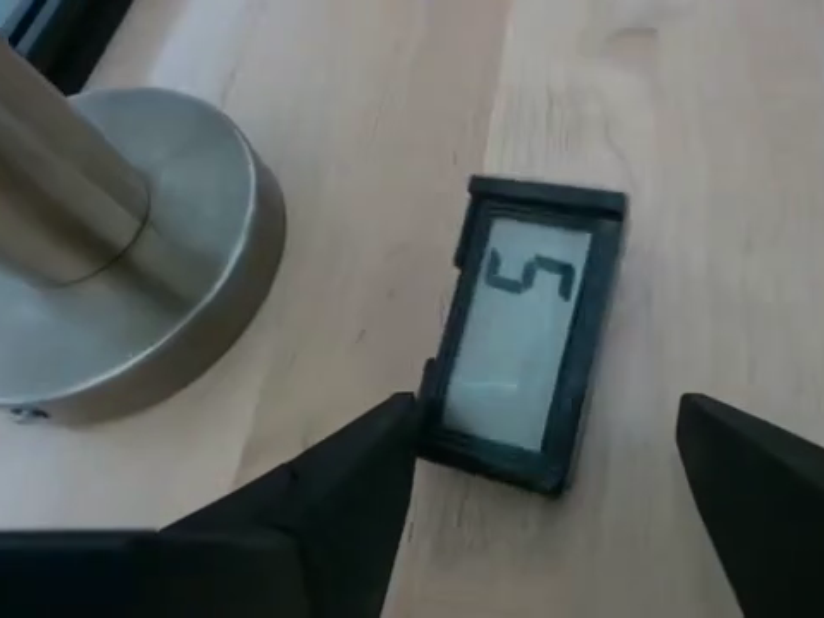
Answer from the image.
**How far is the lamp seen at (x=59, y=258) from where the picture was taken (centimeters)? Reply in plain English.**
Roughly 12.7 cm.

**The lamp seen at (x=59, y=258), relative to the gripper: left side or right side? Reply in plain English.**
Left for the lamp seen at (x=59, y=258).

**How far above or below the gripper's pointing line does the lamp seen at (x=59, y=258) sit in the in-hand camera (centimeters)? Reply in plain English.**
Target offset 2.4 cm up.

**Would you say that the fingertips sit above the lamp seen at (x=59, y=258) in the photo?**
No.

